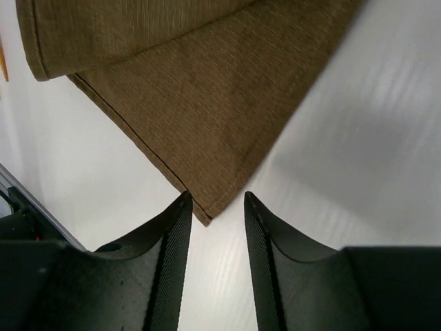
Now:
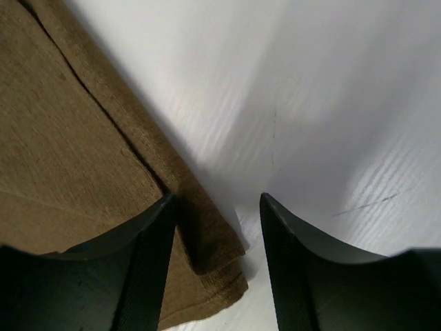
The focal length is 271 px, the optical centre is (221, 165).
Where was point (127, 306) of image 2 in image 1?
on the gripper
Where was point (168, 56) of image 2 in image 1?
out of view
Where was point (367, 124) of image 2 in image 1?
out of view
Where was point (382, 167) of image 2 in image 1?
out of view
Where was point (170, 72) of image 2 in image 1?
out of view
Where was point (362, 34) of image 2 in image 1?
out of view
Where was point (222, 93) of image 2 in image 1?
out of view
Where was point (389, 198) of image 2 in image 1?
out of view
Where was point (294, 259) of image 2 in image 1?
on the gripper
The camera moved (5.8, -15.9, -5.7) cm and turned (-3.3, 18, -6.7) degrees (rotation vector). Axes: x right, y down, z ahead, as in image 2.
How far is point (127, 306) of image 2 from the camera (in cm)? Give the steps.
Match in image 1: it moves with the camera, so can't triangulate
Estimated depth: about 7.1 cm
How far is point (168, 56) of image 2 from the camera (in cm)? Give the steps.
Match in image 1: out of view, so can't triangulate
Estimated depth: about 15.1 cm
